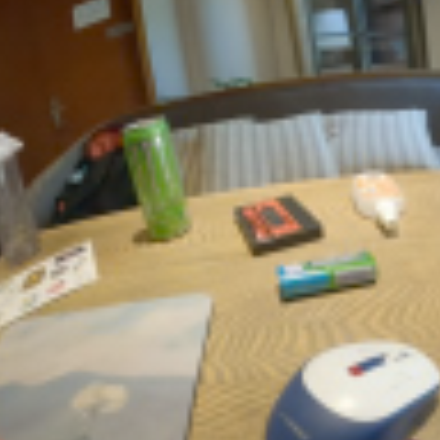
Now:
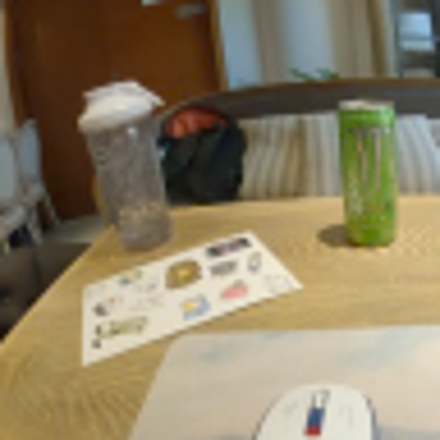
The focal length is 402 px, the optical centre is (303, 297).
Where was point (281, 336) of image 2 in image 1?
[66, 316]
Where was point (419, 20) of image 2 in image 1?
[334, 18]
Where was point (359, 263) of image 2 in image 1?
[147, 255]
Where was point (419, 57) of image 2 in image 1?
[338, 54]
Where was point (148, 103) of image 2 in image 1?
[10, 149]
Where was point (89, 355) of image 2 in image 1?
out of view
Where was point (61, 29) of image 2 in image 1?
[2, 60]
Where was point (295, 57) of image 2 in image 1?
[217, 66]
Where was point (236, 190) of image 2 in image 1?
[134, 201]
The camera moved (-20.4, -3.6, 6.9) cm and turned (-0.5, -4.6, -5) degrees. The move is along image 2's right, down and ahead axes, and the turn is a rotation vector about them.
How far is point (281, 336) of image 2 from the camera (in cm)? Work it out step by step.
Same point in image 1: (66, 316)
Lens distortion: too large to triangulate
Estimated depth ≈ 32.4 cm
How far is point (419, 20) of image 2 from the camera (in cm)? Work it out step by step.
Same point in image 1: (334, 18)
Lens distortion: too large to triangulate
Estimated depth ≈ 195.9 cm
